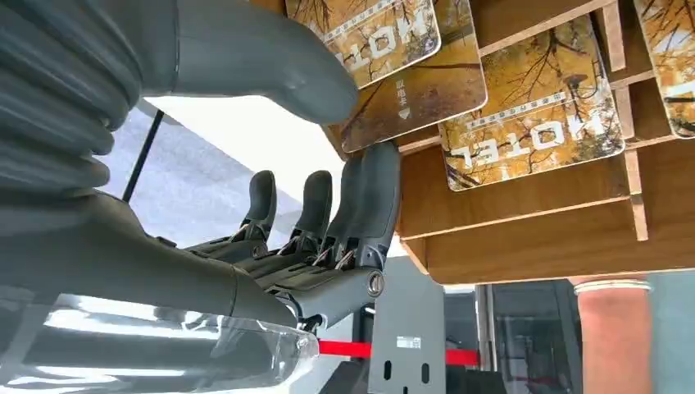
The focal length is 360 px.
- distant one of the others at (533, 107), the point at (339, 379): The point at (339, 379)
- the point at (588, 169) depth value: 6 inches
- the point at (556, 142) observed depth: 5 inches
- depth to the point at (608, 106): 4 inches
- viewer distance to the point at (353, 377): 44 inches
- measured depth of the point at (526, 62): 5 inches
